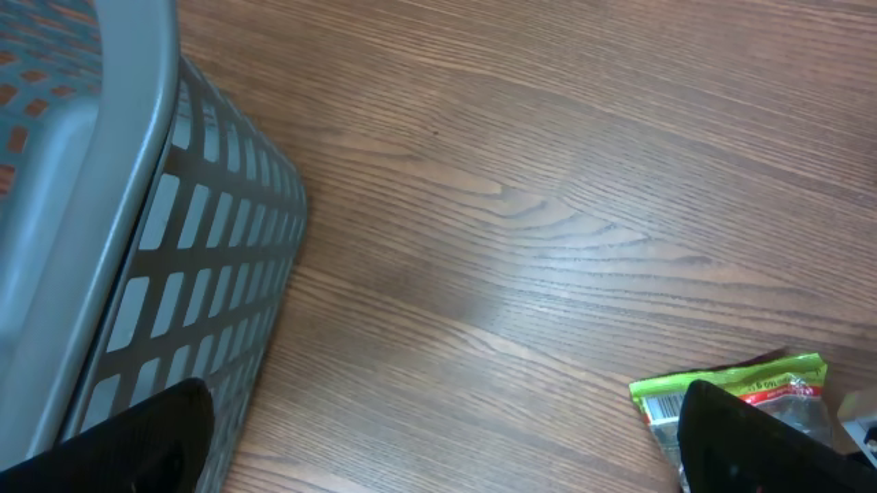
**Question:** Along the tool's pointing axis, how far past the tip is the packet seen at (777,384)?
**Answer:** Close to 20.3cm.

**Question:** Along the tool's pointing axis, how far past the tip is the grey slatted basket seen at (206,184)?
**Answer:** Close to 10.5cm.

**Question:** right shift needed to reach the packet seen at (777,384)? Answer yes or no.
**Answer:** yes

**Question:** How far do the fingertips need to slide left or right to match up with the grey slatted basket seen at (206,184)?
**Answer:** Around 9.7cm to the left.

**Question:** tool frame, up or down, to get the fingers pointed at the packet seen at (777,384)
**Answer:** It's down in the gripper's frame.

